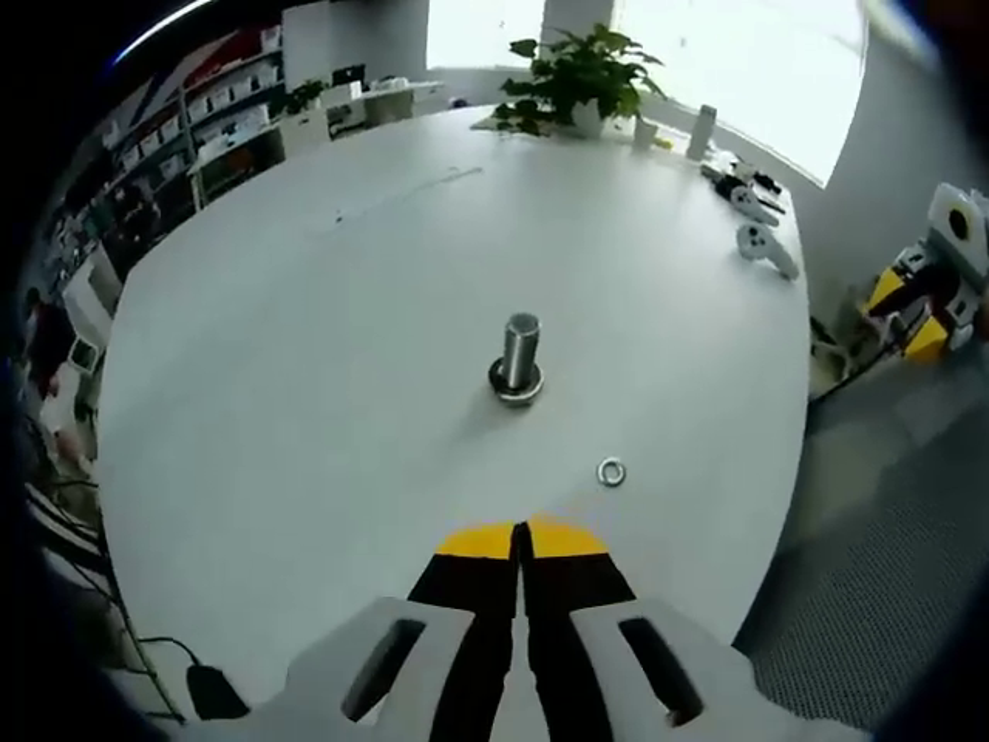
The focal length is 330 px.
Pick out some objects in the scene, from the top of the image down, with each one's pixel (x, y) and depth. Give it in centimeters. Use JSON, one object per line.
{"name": "white cylindrical container", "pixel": [645, 130], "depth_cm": 69.8}
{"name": "white game controller", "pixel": [742, 198], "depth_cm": 52.7}
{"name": "white game controller", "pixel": [754, 241], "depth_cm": 38.5}
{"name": "metal bolt", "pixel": [523, 331], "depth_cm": 17.5}
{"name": "small metal nut", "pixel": [611, 472], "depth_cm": 20.2}

